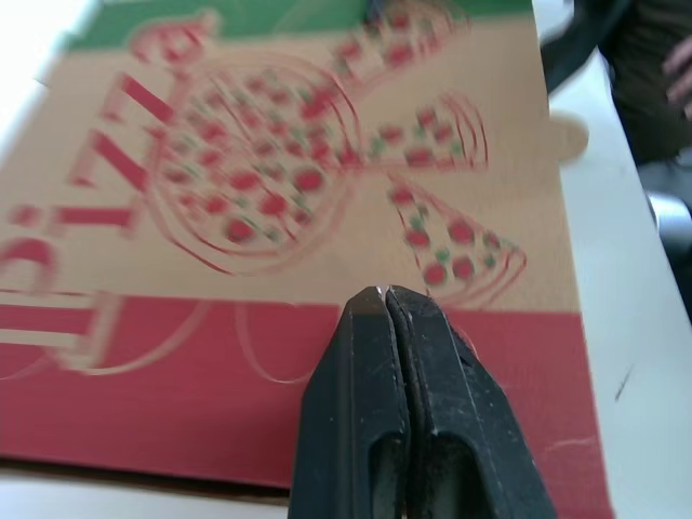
What's the depth of pixel (428, 335) in this frame?

7.2 cm

Depth of pixel (427, 40) from the viewer?

16.7 cm

how far between pixel (276, 106) and pixel (366, 295)

9.9 cm

Say which is more distant from the camera: pixel (276, 106) or pixel (366, 295).

pixel (276, 106)

